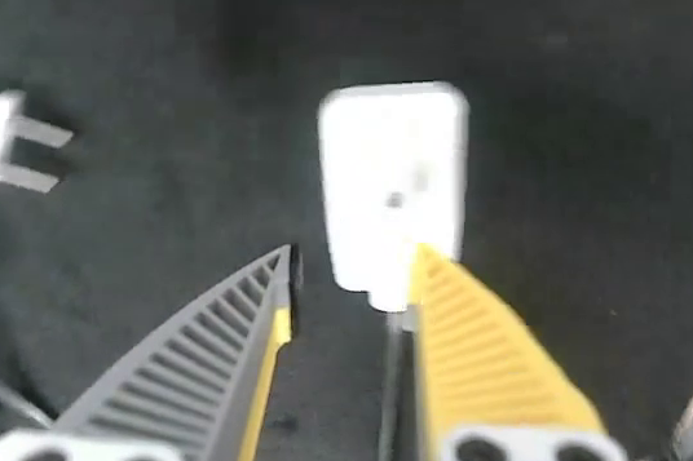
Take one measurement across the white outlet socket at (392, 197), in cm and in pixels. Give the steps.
Actual size: about 3.8 cm
Edge pixels: (323, 197), (463, 197)
Size in the image = 463 - 323 = 140 px
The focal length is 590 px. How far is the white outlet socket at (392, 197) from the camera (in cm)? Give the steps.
Distance from the camera = focal length * actual size / size in the image = 590 * 3.8 / 140 = 16.0 cm
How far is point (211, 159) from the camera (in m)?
0.160
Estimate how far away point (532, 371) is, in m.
0.089
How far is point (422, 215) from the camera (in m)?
0.159
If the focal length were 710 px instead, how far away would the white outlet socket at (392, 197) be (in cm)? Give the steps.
Distance from the camera = focal length * actual size / size in the image = 710 * 3.8 / 140 = 19.3 cm
